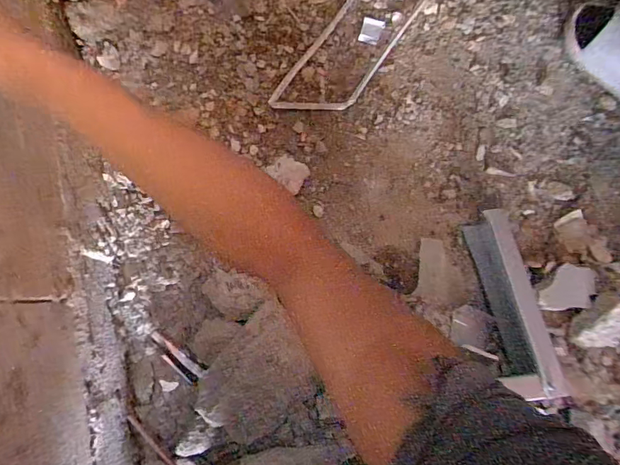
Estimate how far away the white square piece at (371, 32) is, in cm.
79.6
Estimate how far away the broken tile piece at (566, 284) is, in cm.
66.8
